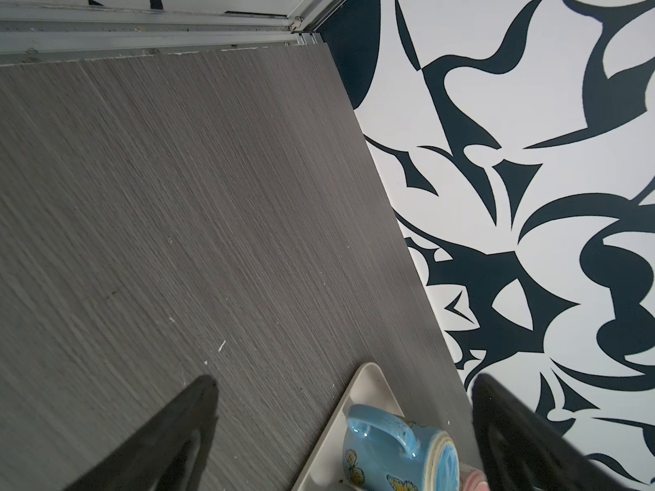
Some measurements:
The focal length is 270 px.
### What's the camera depth reading for the point at (98, 460)?
about 19.4 cm

### What's the camera depth reading for the point at (360, 355)?
about 39.8 cm

### What's the camera depth reading for the point at (388, 367)?
about 44.4 cm

